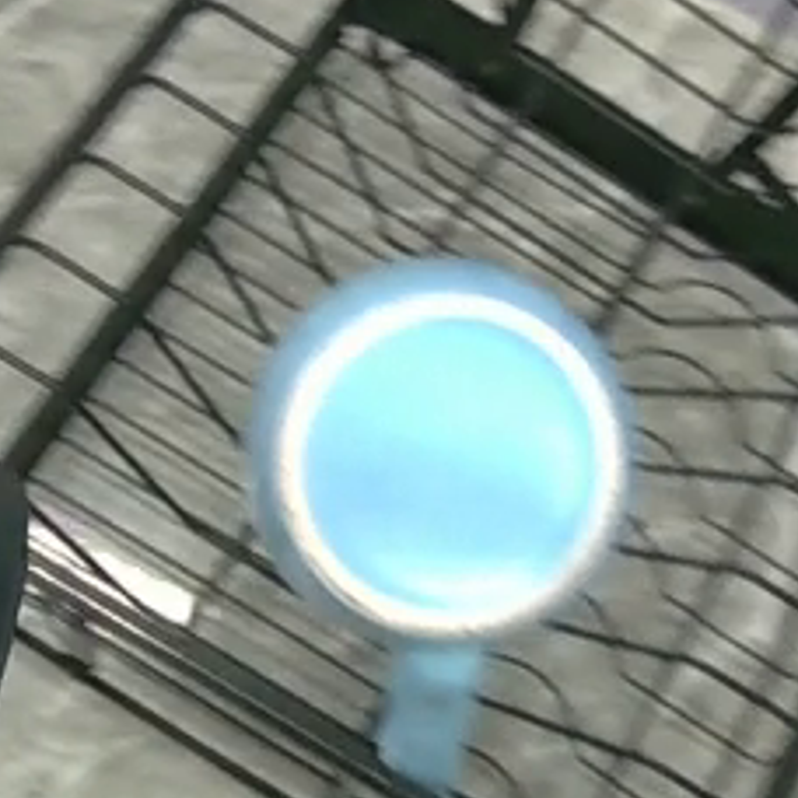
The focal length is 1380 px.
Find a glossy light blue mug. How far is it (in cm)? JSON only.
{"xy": [442, 421], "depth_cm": 22.8}
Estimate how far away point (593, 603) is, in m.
0.529
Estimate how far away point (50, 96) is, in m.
0.549
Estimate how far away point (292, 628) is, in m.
0.513
